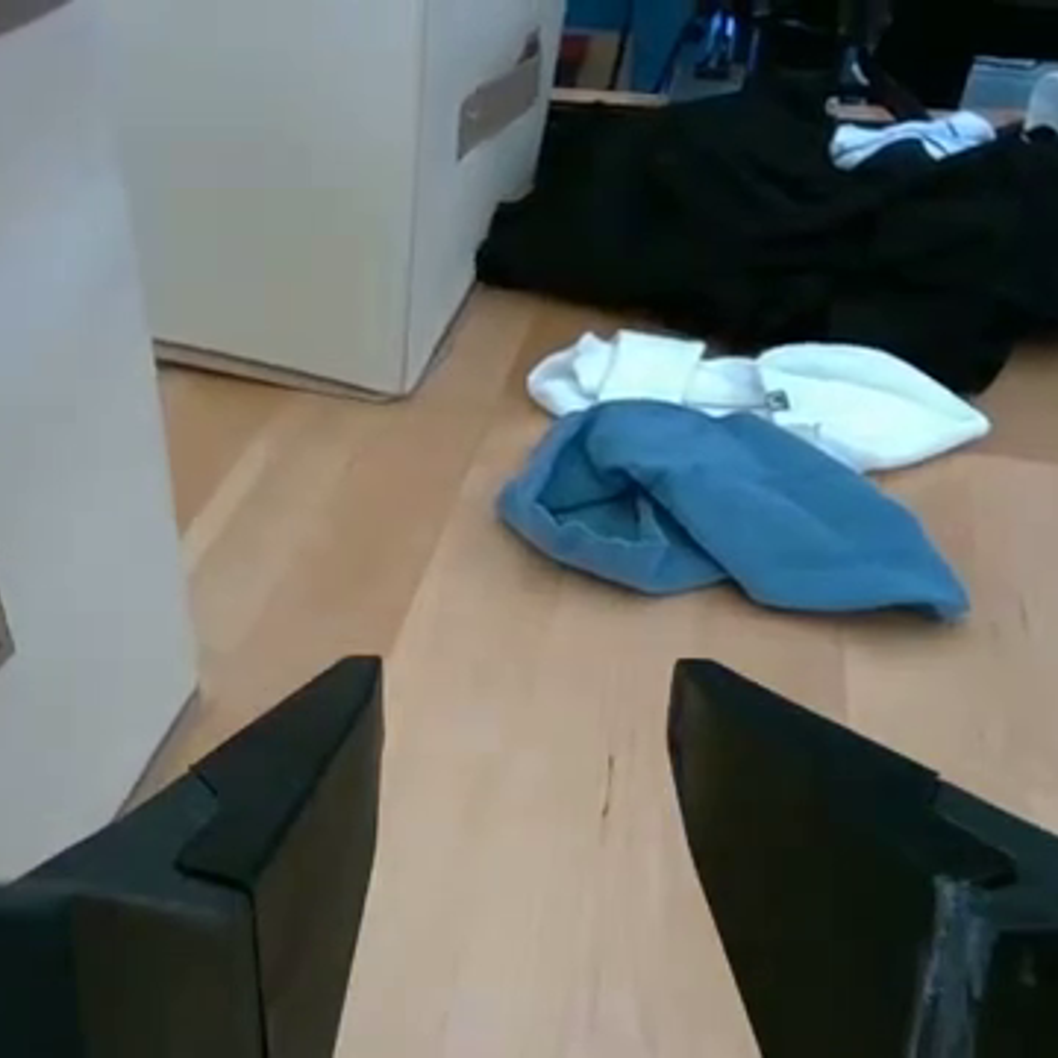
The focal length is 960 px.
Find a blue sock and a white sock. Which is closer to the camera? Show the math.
Blue sock: at (745, 512), depth ≈ 33.2 cm
White sock: at (789, 386), depth ≈ 40.1 cm
Depths: 33.2 < 40.1
Closer: blue sock
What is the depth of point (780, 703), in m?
0.09
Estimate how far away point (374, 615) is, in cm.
32.7
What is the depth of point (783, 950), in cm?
7.8
